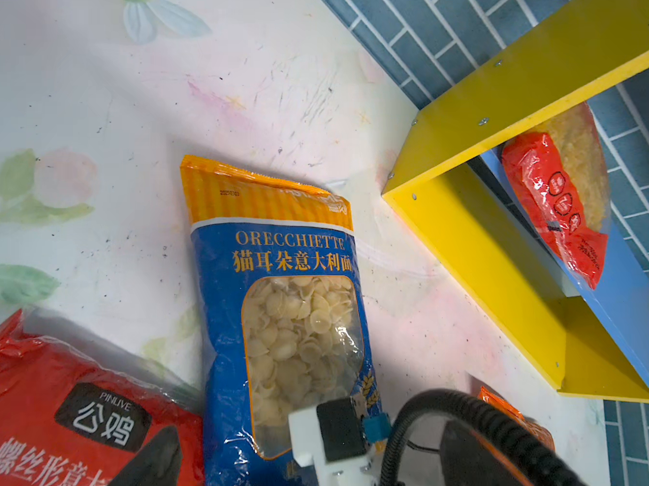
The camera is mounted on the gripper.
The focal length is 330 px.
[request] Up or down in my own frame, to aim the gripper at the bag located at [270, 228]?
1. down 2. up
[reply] 1
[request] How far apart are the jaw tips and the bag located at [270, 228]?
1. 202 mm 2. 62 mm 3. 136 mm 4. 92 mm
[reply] 1
